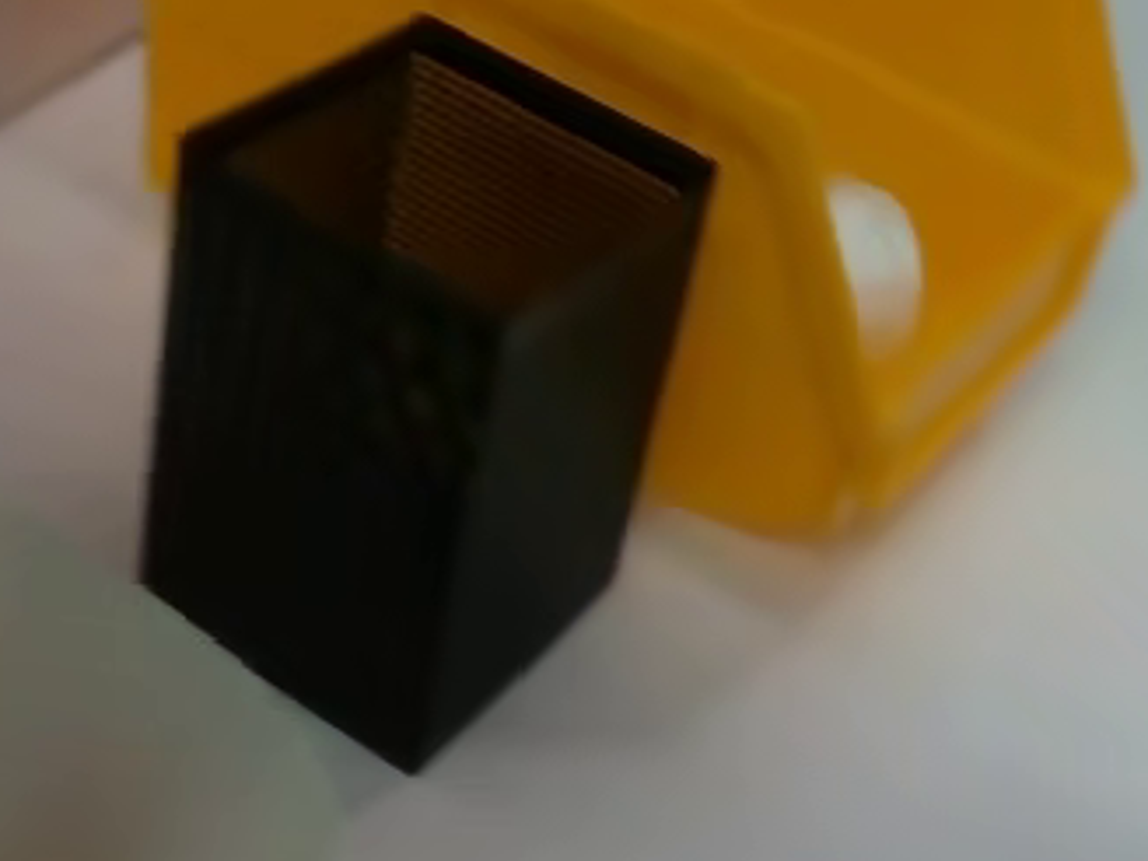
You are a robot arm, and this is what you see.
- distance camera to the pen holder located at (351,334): 36 centimeters.
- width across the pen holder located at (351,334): 10 centimeters.
